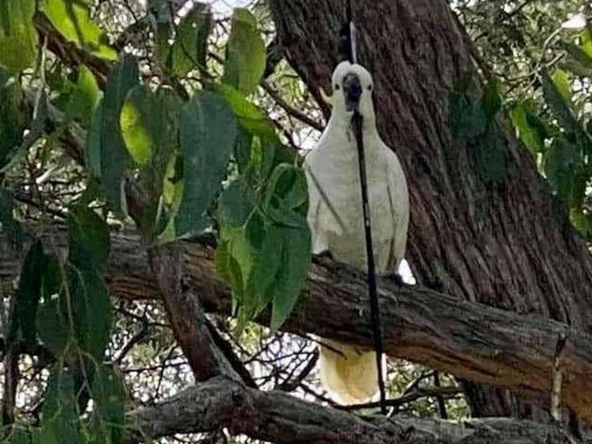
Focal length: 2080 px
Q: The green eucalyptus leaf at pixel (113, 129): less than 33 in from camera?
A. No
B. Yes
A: A.
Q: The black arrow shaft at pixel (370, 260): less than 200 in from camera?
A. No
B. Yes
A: B.
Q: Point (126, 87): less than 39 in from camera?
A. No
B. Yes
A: A.
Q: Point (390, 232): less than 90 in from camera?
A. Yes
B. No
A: B.
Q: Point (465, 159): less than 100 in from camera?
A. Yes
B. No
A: B.
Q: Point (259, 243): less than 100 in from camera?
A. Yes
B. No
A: A.
